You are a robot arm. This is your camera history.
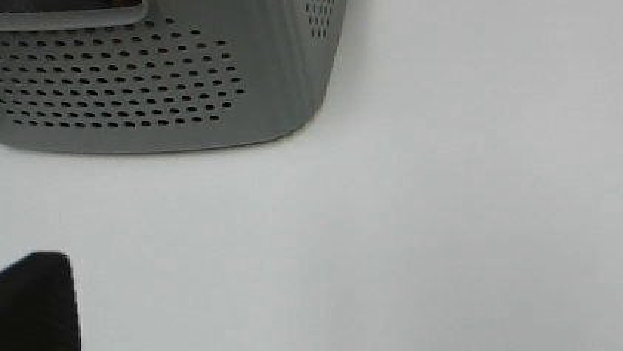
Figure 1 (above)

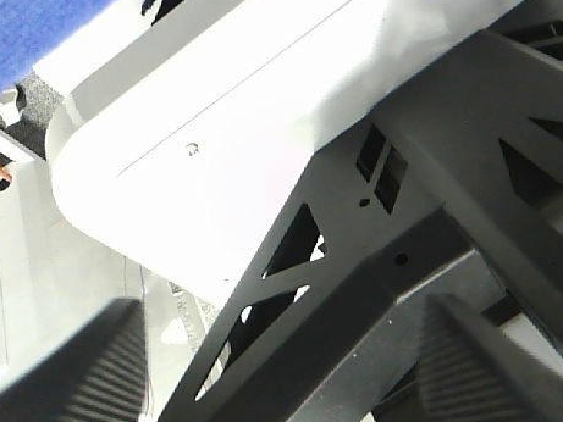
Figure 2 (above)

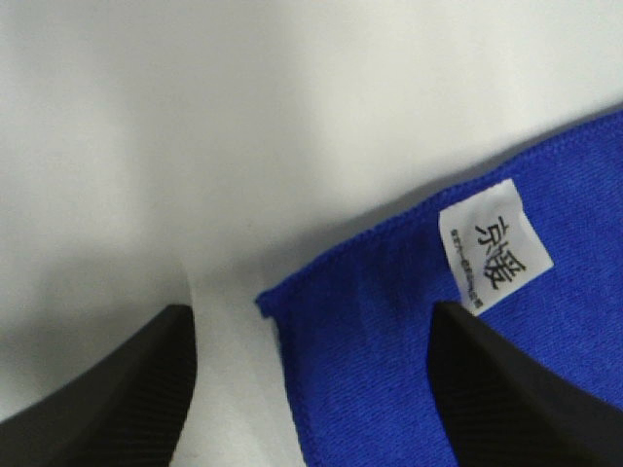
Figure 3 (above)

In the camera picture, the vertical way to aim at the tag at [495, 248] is up.
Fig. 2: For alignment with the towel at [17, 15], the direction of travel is left.
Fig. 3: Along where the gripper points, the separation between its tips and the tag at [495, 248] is 2.0 centimetres.
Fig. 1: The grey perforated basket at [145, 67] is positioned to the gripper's left.
